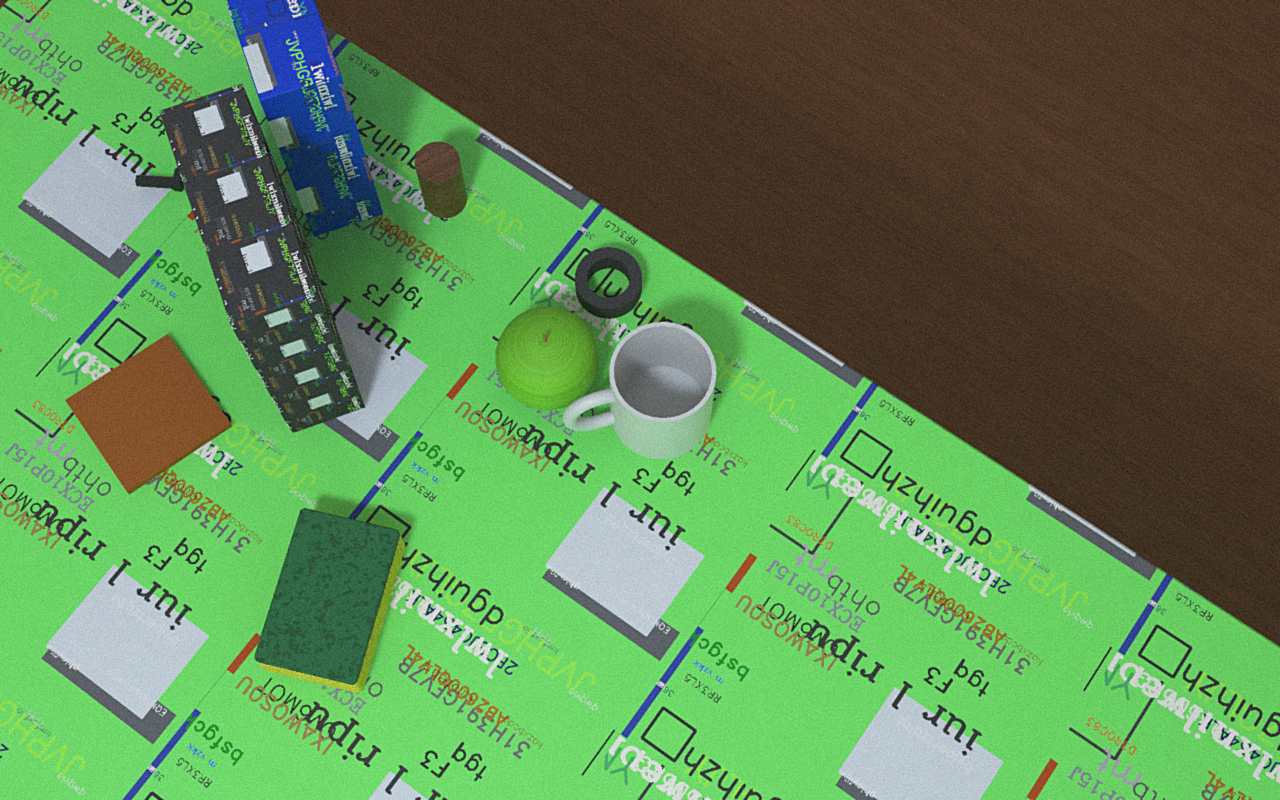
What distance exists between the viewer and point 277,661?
119.0 centimetres

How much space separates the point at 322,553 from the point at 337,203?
0.266 meters

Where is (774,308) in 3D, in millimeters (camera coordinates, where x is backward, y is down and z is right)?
(-2234, -116, 171)

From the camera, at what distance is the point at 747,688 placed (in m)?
1.221

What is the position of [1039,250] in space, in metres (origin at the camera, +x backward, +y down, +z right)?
(-2.263, -0.193, 0.515)

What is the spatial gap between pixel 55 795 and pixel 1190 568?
1411mm

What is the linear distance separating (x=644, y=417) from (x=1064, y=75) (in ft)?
4.449

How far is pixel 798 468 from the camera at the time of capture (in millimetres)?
1276

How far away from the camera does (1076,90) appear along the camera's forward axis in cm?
234.3

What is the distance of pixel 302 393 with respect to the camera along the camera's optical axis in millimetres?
1223

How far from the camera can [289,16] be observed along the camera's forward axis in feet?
3.809

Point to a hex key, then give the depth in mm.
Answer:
(161,181), 1342 mm

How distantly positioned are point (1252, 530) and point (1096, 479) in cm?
19.5

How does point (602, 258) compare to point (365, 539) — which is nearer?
point (365, 539)

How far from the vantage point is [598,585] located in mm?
1246

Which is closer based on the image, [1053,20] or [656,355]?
[656,355]

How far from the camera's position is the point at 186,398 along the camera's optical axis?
1.285 meters
